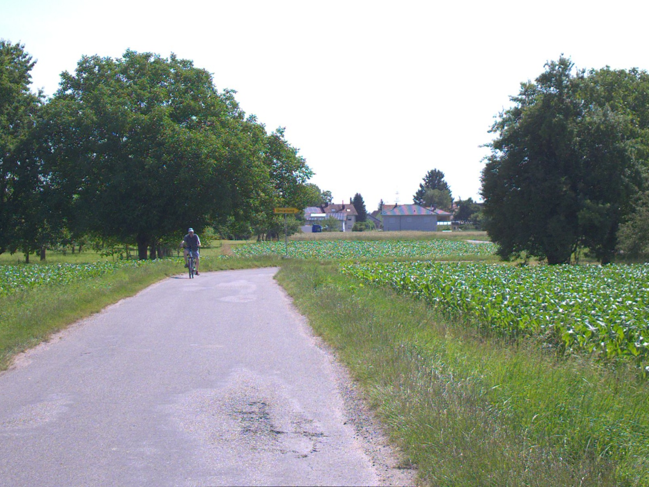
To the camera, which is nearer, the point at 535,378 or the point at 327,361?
the point at 535,378

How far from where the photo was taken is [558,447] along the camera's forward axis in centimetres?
790

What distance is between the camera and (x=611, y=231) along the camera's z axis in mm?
65429

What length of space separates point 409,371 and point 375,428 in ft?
5.18

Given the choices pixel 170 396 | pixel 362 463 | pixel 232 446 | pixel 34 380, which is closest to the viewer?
pixel 362 463

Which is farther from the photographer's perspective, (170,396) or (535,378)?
(170,396)

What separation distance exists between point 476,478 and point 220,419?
3680 mm

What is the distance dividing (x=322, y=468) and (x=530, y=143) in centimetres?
5930

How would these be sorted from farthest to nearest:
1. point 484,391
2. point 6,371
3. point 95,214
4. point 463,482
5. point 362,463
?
point 95,214, point 6,371, point 484,391, point 362,463, point 463,482

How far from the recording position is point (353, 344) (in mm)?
16501

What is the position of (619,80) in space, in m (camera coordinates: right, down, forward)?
(14.80, -8.13, 69.94)

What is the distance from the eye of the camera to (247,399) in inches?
470

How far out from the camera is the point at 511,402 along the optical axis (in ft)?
33.2

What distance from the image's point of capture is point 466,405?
32.1ft

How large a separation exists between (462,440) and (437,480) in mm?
638

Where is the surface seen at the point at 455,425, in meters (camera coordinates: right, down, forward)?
(0.85, 1.17, 9.02)

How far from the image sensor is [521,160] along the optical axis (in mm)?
66421

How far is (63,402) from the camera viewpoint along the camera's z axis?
11.9m

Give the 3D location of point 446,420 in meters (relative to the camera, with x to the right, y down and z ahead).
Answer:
(0.80, 1.16, 9.19)

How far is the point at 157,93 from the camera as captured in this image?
78.9m

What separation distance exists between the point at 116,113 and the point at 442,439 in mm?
70116

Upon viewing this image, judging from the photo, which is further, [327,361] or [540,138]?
[540,138]

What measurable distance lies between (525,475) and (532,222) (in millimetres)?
59093
